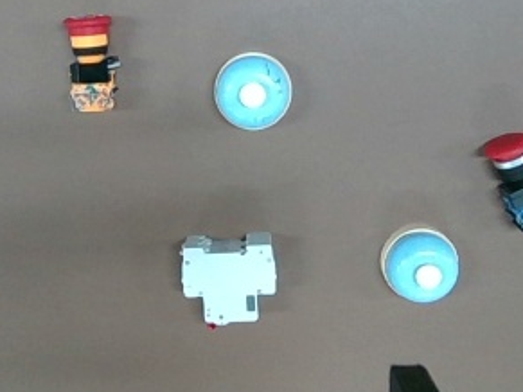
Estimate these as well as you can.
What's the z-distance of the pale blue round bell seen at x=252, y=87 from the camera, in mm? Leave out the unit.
542
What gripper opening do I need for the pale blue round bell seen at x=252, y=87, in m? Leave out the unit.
0.060
